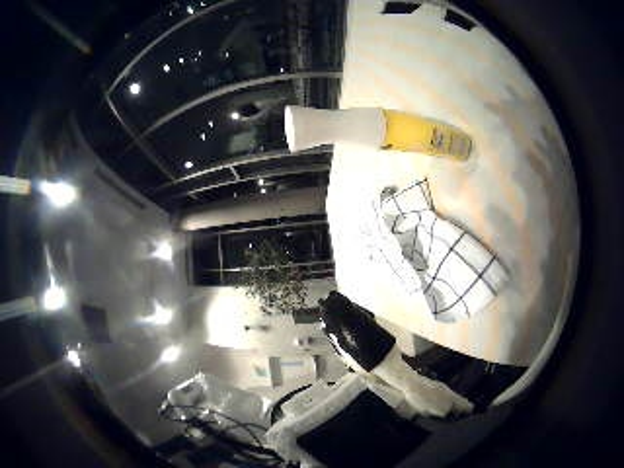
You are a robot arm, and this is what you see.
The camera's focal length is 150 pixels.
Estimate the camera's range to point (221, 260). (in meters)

3.82 m

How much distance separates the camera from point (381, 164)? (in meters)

0.39 m

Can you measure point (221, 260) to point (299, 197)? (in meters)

2.89 m

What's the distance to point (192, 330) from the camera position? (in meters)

2.86 m

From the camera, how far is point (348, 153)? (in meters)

0.68 m

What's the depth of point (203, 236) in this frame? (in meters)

3.93 m

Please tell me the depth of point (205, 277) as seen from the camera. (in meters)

3.73 m

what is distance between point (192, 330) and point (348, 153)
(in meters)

5.13 m

